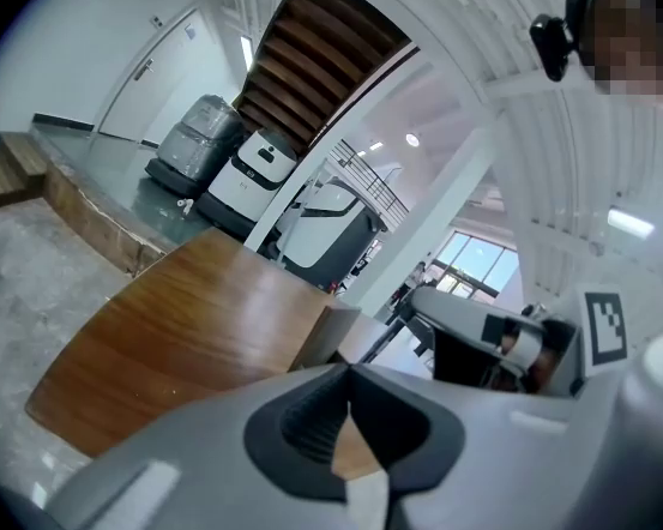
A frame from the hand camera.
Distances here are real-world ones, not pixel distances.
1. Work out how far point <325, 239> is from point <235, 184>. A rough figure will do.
roughly 3 feet
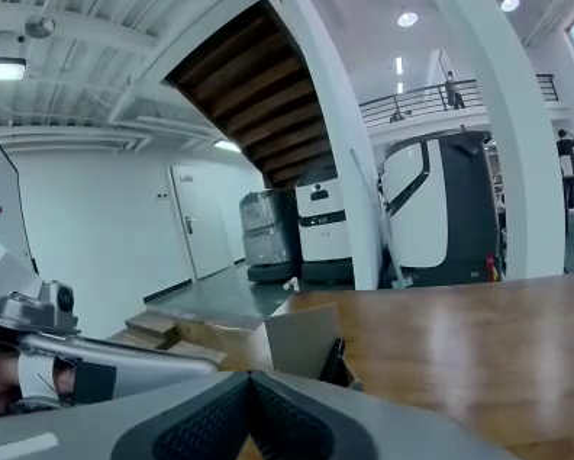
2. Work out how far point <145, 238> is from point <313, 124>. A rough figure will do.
roughly 9 feet
